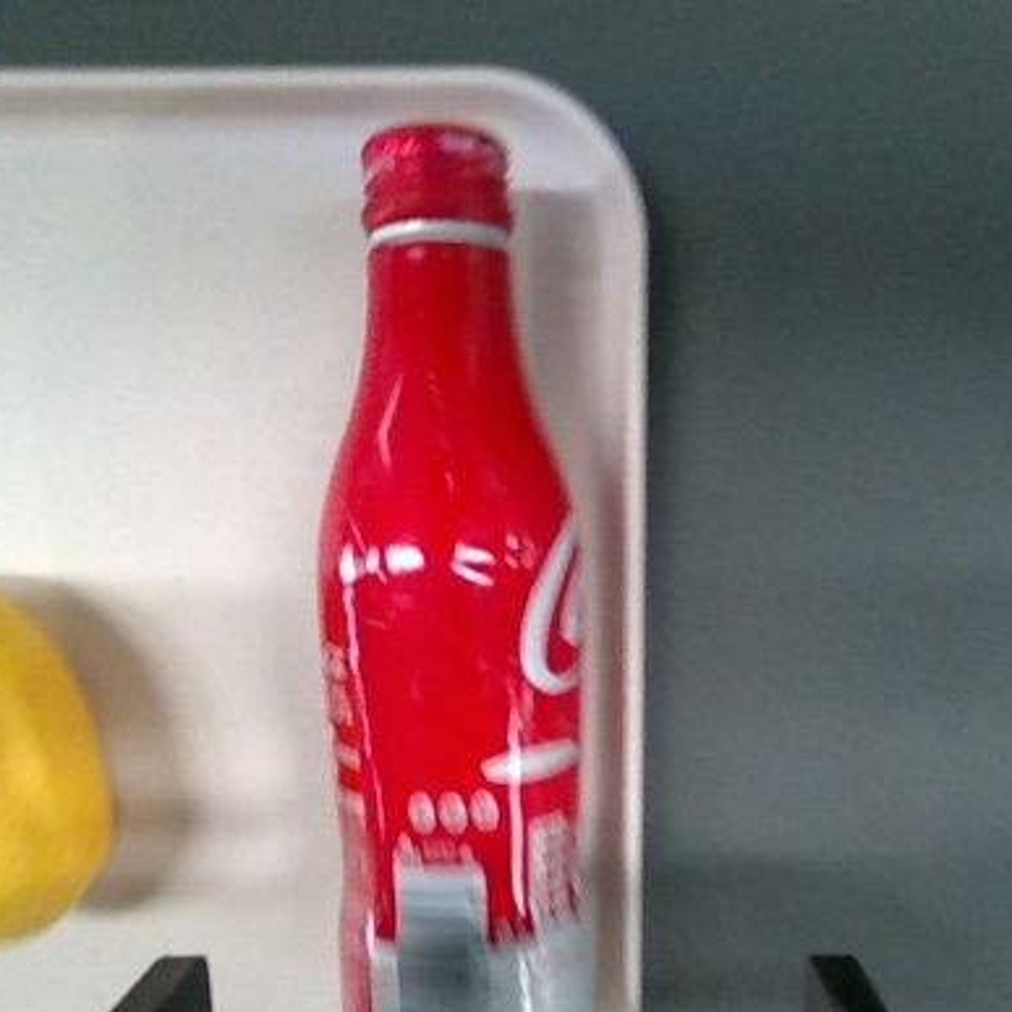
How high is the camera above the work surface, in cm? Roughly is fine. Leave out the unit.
23
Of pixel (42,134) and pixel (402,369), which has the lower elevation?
pixel (42,134)
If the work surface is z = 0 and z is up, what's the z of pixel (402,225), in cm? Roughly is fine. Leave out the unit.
4
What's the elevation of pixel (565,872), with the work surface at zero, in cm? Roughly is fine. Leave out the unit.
4
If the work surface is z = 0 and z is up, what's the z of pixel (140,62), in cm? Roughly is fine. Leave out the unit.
0
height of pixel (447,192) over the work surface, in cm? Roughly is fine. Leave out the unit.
4
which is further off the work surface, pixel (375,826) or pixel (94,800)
pixel (375,826)
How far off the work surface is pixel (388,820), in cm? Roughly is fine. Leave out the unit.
5
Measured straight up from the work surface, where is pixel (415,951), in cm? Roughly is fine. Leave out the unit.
5
